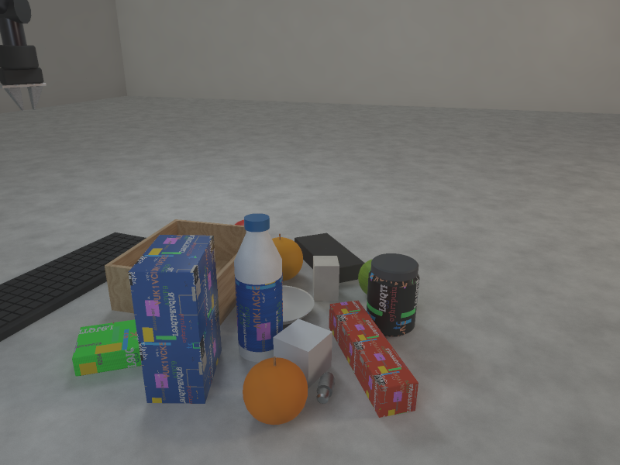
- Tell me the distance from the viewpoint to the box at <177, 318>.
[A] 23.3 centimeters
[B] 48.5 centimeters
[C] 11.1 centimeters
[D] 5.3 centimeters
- B
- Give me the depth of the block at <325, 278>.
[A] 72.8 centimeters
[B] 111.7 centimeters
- A
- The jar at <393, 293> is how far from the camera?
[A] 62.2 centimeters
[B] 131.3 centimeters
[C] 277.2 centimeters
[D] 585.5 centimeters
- A
